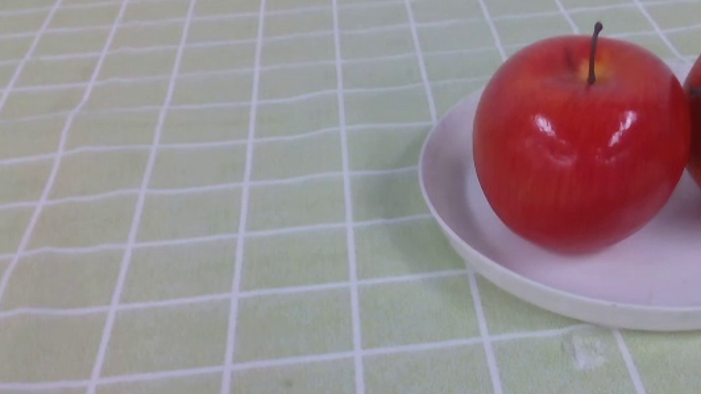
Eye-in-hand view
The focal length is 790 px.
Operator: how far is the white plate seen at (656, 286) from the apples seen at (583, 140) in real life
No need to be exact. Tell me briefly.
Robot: About 7 centimetres.
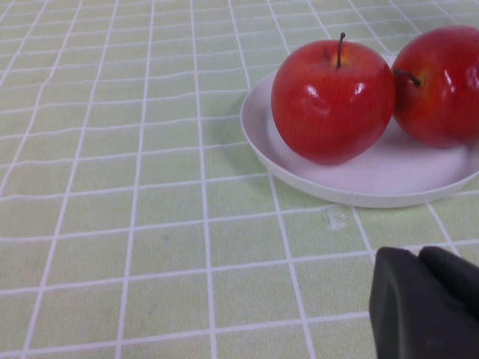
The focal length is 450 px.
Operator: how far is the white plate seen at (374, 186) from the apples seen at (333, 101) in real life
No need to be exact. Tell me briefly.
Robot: About 7 centimetres.
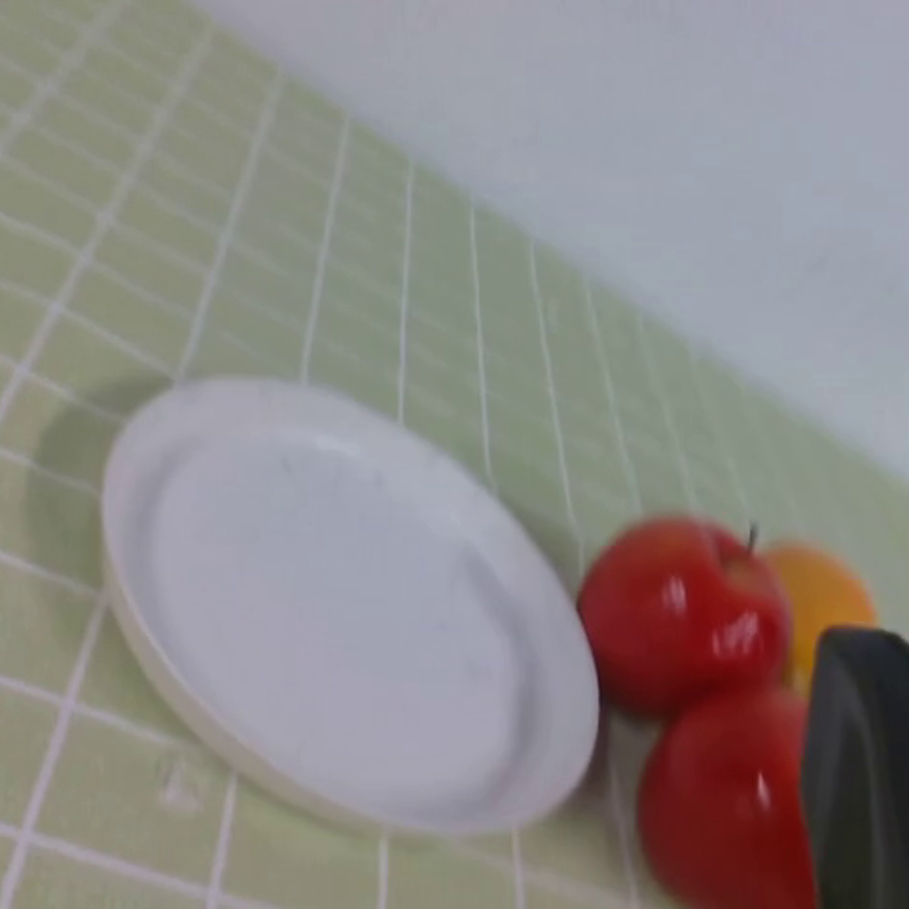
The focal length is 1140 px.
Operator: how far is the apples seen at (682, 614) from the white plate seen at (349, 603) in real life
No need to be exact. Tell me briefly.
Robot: About 12 centimetres.
